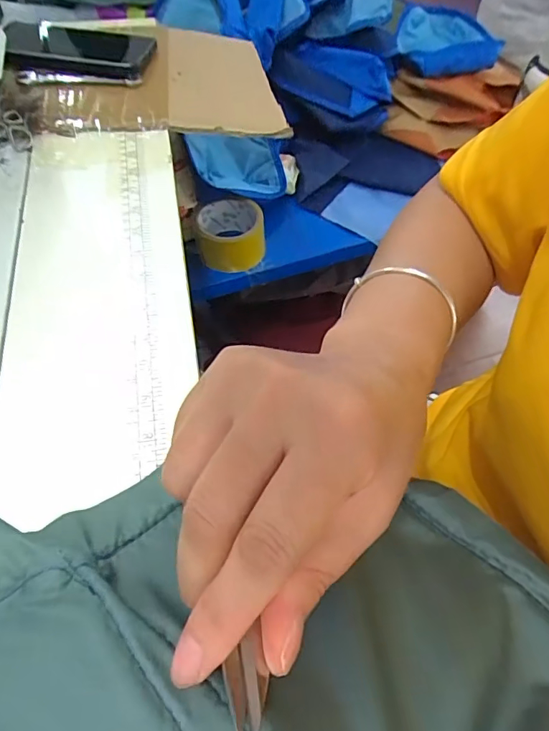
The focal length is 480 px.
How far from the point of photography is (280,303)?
1.12 m

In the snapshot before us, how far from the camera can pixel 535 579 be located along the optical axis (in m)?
0.21

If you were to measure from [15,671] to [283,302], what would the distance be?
1.01m

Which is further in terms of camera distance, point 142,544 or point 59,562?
point 142,544

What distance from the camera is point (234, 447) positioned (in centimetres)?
15.3

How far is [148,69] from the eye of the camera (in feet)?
1.57

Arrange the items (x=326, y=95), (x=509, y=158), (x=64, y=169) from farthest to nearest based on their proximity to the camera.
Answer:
1. (x=326, y=95)
2. (x=64, y=169)
3. (x=509, y=158)

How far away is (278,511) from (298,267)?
1.924ft

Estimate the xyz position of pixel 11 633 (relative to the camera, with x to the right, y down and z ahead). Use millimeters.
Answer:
(-83, 85, 153)

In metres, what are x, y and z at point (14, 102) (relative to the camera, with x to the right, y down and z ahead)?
(-0.246, -0.249, 0.453)

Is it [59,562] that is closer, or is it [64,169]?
[59,562]

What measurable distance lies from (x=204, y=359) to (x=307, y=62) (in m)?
0.64

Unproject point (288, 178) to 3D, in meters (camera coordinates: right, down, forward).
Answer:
(0.021, -0.281, 0.720)

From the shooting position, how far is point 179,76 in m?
0.50

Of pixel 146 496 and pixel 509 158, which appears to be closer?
pixel 146 496

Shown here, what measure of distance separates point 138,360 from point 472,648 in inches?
9.13

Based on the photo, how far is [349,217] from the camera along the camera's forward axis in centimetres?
72.7

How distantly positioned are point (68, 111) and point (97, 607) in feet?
1.52

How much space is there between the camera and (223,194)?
0.63 meters

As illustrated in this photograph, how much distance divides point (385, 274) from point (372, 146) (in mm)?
628

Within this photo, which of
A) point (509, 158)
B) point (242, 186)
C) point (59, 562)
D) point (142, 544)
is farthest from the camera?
point (242, 186)

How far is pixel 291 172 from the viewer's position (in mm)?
728

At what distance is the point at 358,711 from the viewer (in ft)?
0.49
